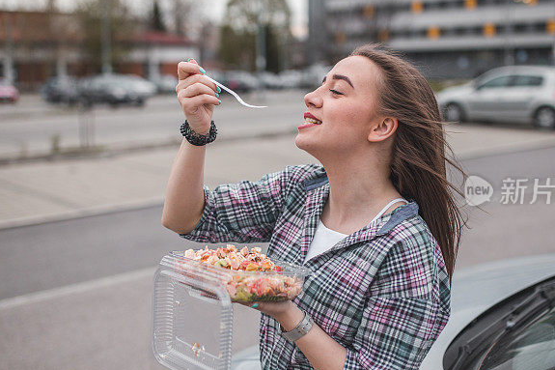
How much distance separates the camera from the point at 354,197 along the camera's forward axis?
5.83 feet

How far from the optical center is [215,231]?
2000mm

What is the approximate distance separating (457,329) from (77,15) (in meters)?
51.9

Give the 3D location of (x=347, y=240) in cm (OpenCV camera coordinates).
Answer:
(19, 15, 160)

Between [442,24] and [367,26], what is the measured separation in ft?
78.1

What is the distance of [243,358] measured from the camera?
2.47 m

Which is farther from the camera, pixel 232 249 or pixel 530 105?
pixel 530 105

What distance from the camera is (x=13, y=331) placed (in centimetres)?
469

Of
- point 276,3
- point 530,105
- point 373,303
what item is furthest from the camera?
point 276,3

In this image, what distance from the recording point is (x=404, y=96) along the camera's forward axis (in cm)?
171

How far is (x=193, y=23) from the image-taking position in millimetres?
69121

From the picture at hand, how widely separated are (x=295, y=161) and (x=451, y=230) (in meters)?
11.3

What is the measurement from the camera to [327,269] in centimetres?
160

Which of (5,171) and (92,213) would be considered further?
(5,171)

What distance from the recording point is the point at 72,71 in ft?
174

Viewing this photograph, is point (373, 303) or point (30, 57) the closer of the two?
point (373, 303)

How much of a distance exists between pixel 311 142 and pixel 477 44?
77.0 meters

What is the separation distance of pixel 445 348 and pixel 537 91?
17.0 metres

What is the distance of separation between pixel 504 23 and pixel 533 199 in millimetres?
69239

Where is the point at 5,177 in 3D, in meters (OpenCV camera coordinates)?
(-5.14, -0.14, 11.63)

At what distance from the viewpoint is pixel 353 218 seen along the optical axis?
1774 mm

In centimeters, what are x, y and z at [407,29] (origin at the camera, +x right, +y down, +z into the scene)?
(1679, -2000, 7818)

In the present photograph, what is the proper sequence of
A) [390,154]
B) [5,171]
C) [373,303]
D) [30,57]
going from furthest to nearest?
1. [30,57]
2. [5,171]
3. [390,154]
4. [373,303]
